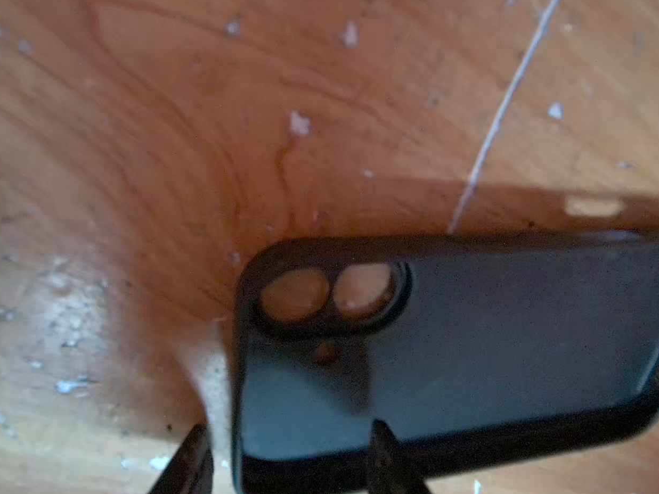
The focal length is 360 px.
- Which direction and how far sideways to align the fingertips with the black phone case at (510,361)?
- Right 7 centimeters.
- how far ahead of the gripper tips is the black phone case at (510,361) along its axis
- About 2 centimeters.
